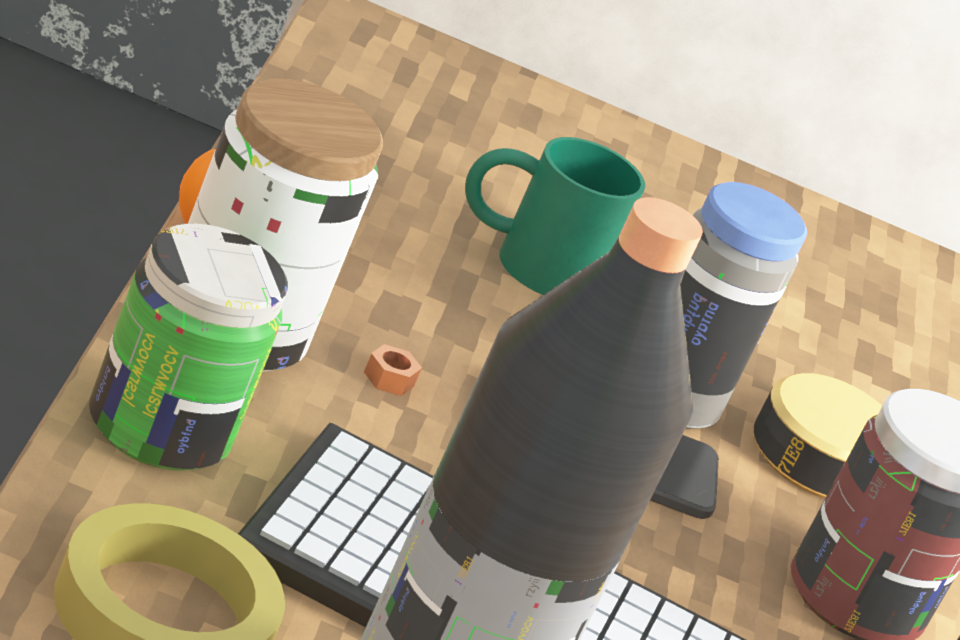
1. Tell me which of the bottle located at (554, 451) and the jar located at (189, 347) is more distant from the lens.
The jar is further.
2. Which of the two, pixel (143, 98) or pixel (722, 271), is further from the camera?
My answer is pixel (143, 98).
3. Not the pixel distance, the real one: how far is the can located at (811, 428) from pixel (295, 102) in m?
Around 0.36 m.
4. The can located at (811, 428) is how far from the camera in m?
1.60 m, roughly.
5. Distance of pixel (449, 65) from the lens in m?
Maybe 1.90 m.
